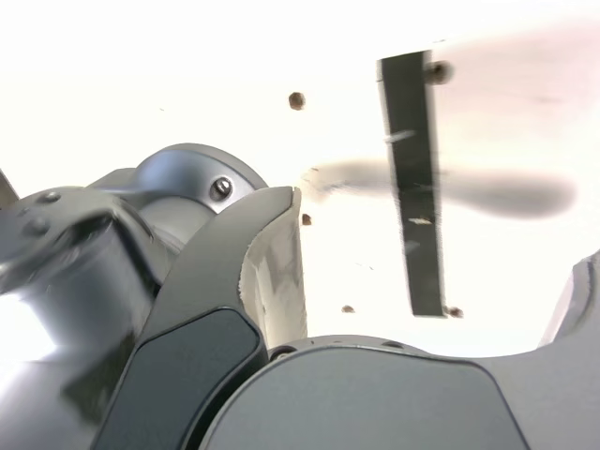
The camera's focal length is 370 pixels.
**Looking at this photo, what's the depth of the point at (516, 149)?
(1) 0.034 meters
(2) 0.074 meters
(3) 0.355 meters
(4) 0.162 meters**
4

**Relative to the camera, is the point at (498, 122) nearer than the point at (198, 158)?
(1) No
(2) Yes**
2

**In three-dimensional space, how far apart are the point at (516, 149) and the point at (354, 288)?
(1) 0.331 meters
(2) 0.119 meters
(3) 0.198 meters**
2

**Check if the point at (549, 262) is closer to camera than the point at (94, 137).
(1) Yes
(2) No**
1

